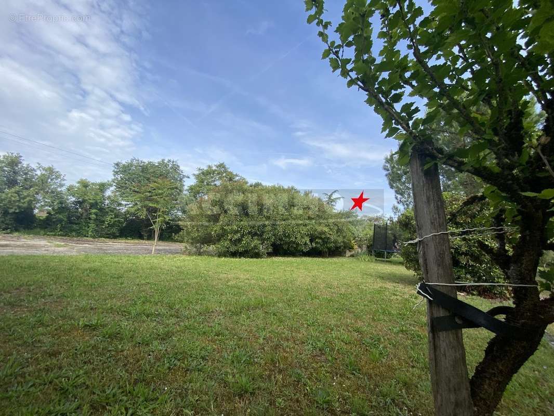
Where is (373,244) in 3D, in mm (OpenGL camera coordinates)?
(4724, -1770, -10922)

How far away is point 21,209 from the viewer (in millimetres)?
17250

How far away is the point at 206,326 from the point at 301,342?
1.06 meters

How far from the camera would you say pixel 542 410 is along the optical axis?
4.85ft

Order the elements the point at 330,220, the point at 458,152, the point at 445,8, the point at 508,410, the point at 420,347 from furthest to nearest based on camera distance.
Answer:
the point at 330,220
the point at 420,347
the point at 508,410
the point at 458,152
the point at 445,8

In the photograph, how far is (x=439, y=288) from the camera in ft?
3.10

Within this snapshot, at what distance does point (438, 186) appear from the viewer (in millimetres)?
996

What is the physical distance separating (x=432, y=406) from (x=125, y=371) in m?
2.18

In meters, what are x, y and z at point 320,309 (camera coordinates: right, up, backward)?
(0.63, -1.45, -3.20)

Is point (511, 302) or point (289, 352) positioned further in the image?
point (511, 302)

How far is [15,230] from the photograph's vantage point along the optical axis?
56.4 ft

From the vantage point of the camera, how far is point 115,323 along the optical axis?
7.88 feet

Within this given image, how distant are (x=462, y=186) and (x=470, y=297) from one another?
7.27 ft

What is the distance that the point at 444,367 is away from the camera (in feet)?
3.06

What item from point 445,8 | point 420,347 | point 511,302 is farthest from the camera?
point 511,302

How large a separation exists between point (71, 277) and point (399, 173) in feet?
45.3

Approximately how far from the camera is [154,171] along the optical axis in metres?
25.1

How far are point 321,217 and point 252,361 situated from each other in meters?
9.87

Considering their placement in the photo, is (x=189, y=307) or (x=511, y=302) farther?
(x=511, y=302)

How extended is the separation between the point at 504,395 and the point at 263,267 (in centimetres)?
560

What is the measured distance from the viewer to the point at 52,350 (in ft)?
6.11

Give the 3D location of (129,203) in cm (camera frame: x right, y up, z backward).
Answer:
(-1358, 45, -2047)
